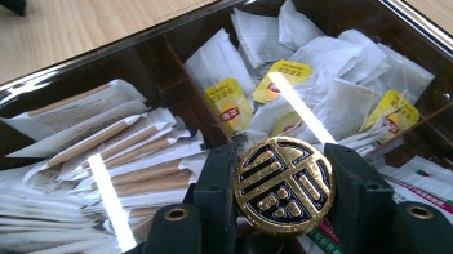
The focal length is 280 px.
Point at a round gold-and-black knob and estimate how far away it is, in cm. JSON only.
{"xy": [284, 186], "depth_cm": 8.1}
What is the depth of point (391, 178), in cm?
15.9
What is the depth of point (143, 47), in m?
0.17
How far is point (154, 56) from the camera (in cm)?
17.2
